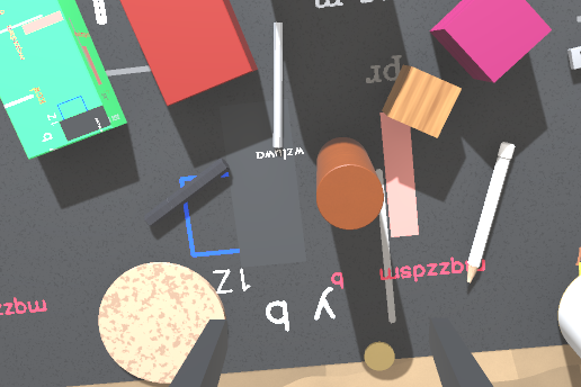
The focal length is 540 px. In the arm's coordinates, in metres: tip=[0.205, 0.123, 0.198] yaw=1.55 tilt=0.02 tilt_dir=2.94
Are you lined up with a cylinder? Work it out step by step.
Cylinder: pixel (347, 185)
Where the gripper would land: (323, 211)
Error right in the image ≈ 0.012 m
Error up in the image ≈ 0.013 m
Image right, in the arm's axes = (cos(yaw), sin(yaw)) = (cos(1.55), sin(1.55)) = (0.021, 1.000)
Image up, in the arm's axes = (-sin(yaw), cos(yaw)) = (-1.000, 0.021)
Move = error right × image right + error up × image up = 0.012 × (0.021, 1.000) + 0.013 × (-1.000, 0.021) = (-0.013, 0.012) m
Target = tip + move = (0.205, 0.123) + (-0.013, 0.012) = (0.192, 0.135) m
Length of the move = √((-0.013)² + 0.012²) = 0.018 m
Lined up (within 0.02 m)? 0.018 < 0.02, so yes
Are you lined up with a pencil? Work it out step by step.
Pencil: pixel (489, 208)
Where the gripper would land: (323, 211)
Error right in the image ≈ 0.102 m
Error up in the image ≈ -0.023 m
Image right, in the arm's axes = (cos(yaw), sin(yaw)) = (cos(1.55), sin(1.55)) = (0.021, 1.000)
Image up, in the arm's axes = (-sin(yaw), cos(yaw)) = (-1.000, 0.021)
Move = error right × image right + error up × image up = 0.102 × (0.021, 1.000) + (-0.023) × (-1.000, 0.021) = (0.025, 0.102) m
Target = tip + move = (0.205, 0.123) + (0.025, 0.102) = (0.230, 0.225) m
Length of the move = √(0.025² + 0.102²) = 0.105 m
Lined up (within 0.02 m)? 0.105 ≥ 0.02, so no
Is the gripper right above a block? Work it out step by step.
Block: pixel (420, 100)
Where the gripper would land: (323, 211)
Error right in the image ≈ 0.055 m
Error up in the image ≈ 0.047 m
Image right, in the arm's axes = (cos(yaw), sin(yaw)) = (cos(1.55), sin(1.55)) = (0.021, 1.000)
Image up, in the arm's axes = (-sin(yaw), cos(yaw)) = (-1.000, 0.021)
Move = error right × image right + error up × image up = 0.055 × (0.021, 1.000) + 0.047 × (-1.000, 0.021) = (-0.046, 0.056) m
Target = tip + move = (0.205, 0.123) + (-0.046, 0.056) = (0.159, 0.179) m
Length of the move = √((-0.046)² + 0.056²) = 0.072 m
Lined up (within 0.02 m)? 0.072 ≥ 0.02, so no
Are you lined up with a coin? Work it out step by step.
Coin: pixel (378, 356)
Where the gripper would land: (323, 211)
Error right in the image ≈ 0.035 m
Error up in the image ≈ -0.124 m
Image right, in the arm's axes = (cos(yaw), sin(yaw)) = (cos(1.55), sin(1.55)) = (0.021, 1.000)
Image up, in the arm's axes = (-sin(yaw), cos(yaw)) = (-1.000, 0.021)
Move = error right × image right + error up × image up = 0.035 × (0.021, 1.000) + (-0.124) × (-1.000, 0.021) = (0.125, 0.032) m
Target = tip + move = (0.205, 0.123) + (0.125, 0.032) = (0.330, 0.155) m
Length of the move = √(0.125² + 0.032²) = 0.129 m
Lined up (within 0.02 m)? 0.129 ≥ 0.02, so no
